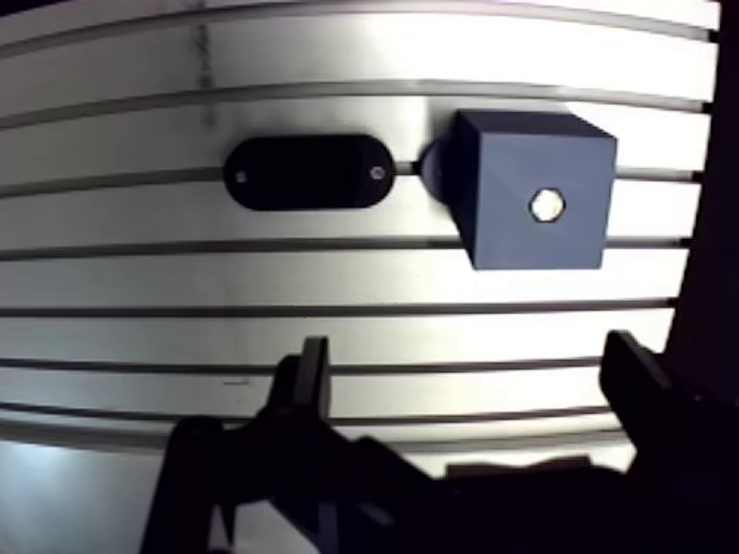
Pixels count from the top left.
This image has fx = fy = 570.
Which lies at the greater depth: pixel 543,311 or the black oval holder at 306,171?

Pixel 543,311.

Which lies at the greater depth: the blue cube at 531,192 or pixel 199,351?

Pixel 199,351.

Which lies at the greater depth: pixel 427,274 or pixel 524,428?

Pixel 524,428.

